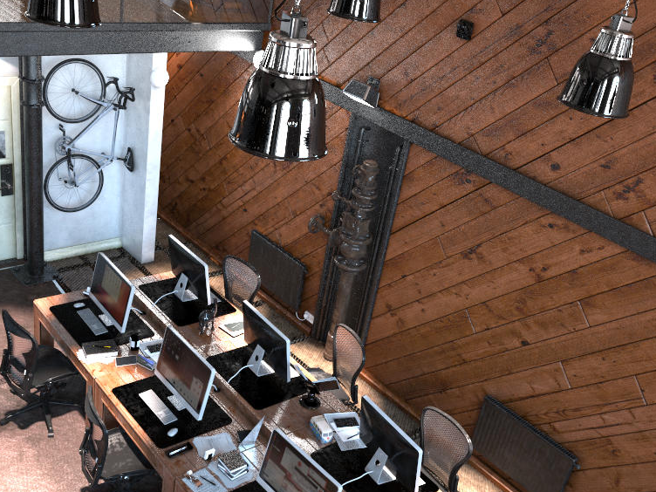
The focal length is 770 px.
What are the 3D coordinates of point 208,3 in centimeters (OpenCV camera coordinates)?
(-122, -245, 799)

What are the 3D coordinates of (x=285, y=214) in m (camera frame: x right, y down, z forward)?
(-0.49, -0.37, 9.03)

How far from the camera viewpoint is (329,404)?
678cm

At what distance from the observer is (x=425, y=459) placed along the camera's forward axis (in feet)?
21.8

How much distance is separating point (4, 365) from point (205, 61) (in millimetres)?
4534

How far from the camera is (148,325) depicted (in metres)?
7.40

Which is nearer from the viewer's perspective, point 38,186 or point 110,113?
point 38,186

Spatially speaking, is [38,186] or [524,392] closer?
[524,392]

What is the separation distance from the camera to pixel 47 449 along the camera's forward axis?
674 cm

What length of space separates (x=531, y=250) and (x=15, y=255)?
6.26 m

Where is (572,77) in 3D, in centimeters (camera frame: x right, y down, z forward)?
(151, -104, 480)

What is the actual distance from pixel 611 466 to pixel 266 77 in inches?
189

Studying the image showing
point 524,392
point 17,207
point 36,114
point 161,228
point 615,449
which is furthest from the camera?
point 161,228

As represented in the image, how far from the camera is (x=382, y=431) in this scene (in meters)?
5.87

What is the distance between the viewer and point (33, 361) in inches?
259

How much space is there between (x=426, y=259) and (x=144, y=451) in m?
3.18

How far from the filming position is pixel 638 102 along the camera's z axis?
5664 mm

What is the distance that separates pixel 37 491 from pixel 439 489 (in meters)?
3.28

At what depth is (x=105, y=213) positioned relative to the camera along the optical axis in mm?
9895

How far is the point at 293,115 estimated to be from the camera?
328cm

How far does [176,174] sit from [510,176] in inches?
217

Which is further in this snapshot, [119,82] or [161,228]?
[161,228]

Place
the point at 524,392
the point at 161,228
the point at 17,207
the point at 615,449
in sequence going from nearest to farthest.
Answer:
1. the point at 615,449
2. the point at 524,392
3. the point at 17,207
4. the point at 161,228
